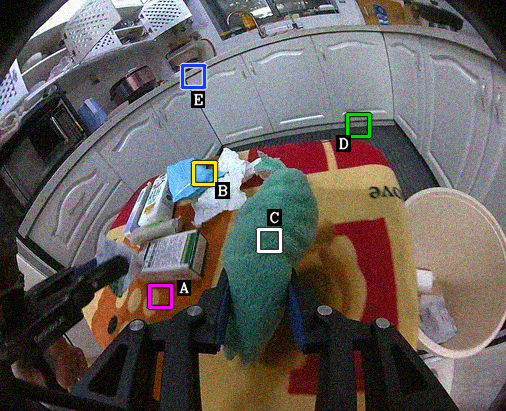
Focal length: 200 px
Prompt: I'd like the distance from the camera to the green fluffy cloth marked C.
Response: From the viewpoint of this photo, the green fluffy cloth marked C is 9.9 cm away.

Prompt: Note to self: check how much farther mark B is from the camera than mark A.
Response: The camera's distance to mark B is greater than its distance to mark A by 6.9 cm.

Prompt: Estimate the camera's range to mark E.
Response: Looking through the camera, mark E is about 103.8 cm away.

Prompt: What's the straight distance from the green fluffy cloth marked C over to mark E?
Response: A string stretched from the green fluffy cloth marked C to mark E would measure 148.0 cm.

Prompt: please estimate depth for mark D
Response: In camera coordinates, mark D has a depth of 111.7 cm.

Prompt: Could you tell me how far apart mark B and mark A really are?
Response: A straight line from mark B to mark A would be 18.4 cm long.

